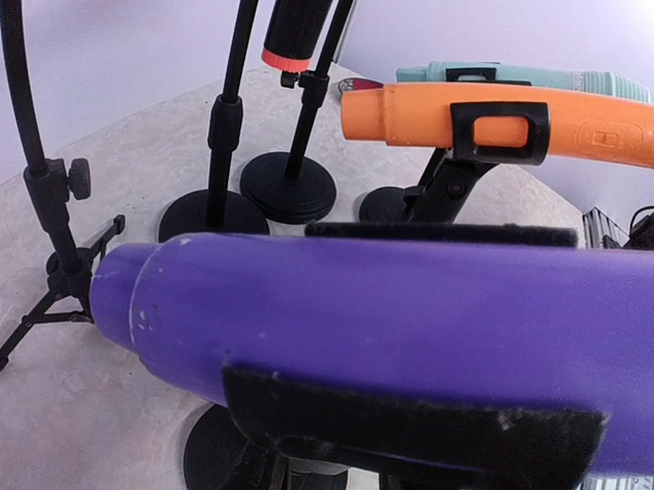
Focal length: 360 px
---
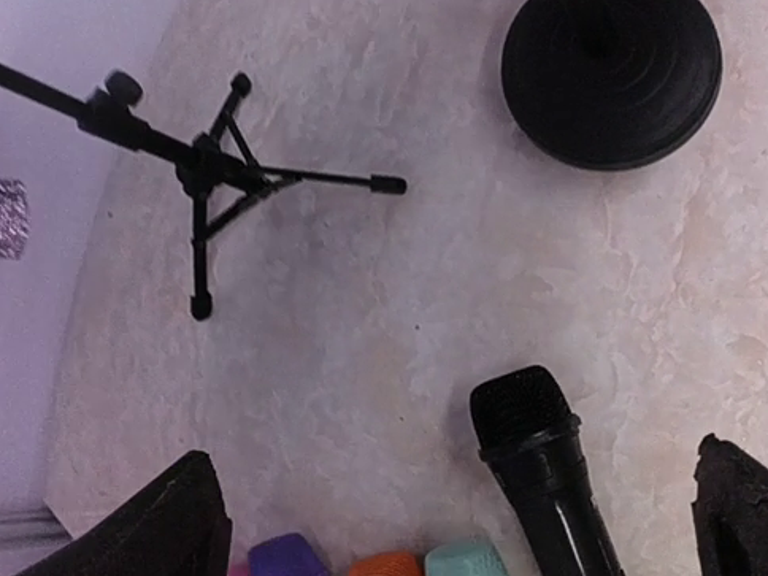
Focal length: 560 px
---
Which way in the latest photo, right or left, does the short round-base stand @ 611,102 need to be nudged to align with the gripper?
Left.
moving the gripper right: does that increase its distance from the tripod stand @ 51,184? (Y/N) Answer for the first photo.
Y.
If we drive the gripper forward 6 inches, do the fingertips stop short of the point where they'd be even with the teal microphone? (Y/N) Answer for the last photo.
N.
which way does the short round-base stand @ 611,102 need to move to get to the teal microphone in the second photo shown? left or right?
Left.
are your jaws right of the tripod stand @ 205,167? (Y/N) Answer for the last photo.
Y.
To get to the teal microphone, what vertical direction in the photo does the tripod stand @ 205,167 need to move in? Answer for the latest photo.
Down.
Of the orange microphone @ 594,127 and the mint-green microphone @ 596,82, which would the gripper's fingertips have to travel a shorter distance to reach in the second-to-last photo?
The orange microphone.
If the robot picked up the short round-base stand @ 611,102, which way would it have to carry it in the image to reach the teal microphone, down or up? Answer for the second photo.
Down.
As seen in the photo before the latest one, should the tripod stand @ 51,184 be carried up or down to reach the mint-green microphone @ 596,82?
Up.
